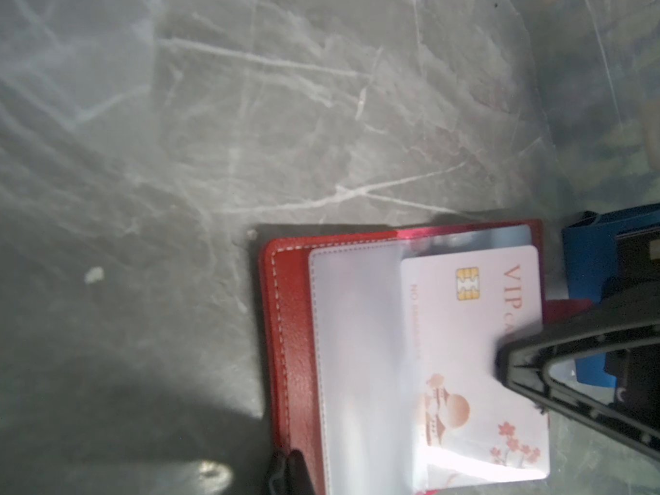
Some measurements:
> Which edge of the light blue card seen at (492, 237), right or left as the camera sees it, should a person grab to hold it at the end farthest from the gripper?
right
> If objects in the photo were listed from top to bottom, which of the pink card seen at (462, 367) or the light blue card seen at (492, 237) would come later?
the pink card
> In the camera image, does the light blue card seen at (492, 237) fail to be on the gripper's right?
no
